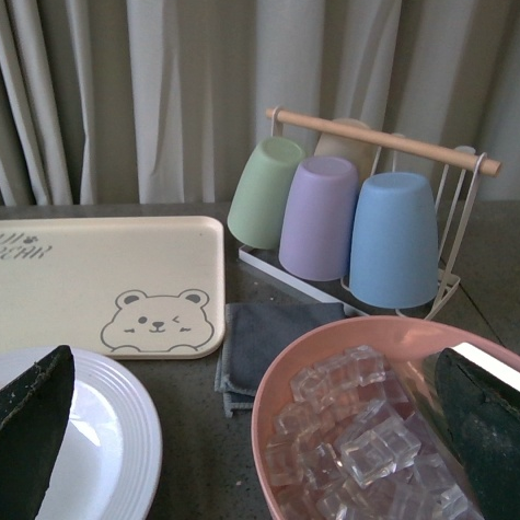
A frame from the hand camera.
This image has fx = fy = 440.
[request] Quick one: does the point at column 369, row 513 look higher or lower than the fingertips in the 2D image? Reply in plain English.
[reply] In the 2D image, the point at column 369, row 513 appears lower than the fingertips.
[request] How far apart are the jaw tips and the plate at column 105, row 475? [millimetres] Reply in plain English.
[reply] The distance separating the plate at column 105, row 475 from the fingertips is 259 mm.
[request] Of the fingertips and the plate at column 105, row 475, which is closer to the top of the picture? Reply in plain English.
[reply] The fingertips are nearer the top of the picture than the plate at column 105, row 475.
